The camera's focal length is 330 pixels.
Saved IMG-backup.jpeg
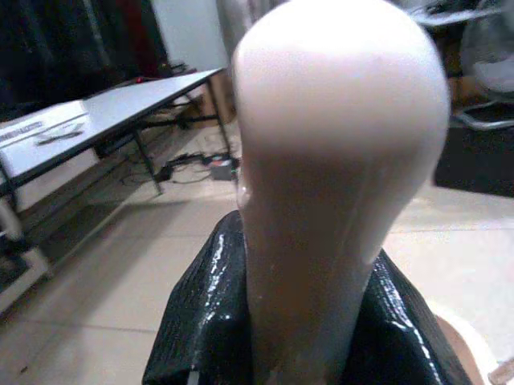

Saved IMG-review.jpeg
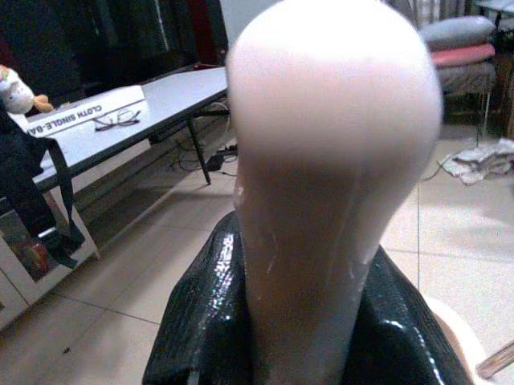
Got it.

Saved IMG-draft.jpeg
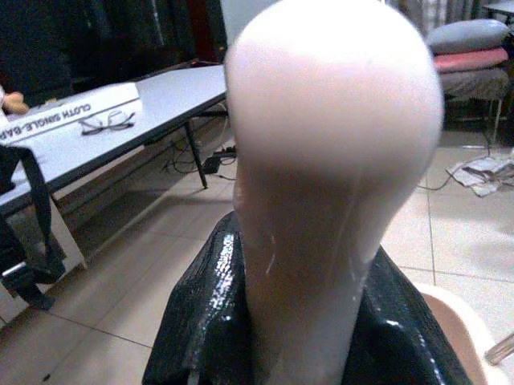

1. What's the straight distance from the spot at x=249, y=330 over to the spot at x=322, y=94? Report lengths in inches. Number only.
1.7
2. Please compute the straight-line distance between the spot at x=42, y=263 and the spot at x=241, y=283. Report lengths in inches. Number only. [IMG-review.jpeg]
59.7
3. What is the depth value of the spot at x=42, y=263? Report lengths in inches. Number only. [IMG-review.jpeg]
50.9
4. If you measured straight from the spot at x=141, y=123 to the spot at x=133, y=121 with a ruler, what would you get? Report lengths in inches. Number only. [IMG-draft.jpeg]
1.3
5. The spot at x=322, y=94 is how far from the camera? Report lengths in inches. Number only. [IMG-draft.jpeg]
2.1
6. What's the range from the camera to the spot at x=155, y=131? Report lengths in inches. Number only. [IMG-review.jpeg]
32.2
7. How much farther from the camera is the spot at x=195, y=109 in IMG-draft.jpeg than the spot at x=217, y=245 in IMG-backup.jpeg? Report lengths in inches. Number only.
29.7
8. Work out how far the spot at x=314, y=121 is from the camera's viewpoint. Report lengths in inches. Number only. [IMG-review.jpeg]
1.8
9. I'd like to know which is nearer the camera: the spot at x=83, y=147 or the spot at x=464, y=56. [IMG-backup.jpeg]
spot at x=83, y=147
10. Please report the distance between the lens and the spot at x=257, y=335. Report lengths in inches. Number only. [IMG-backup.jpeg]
2.4
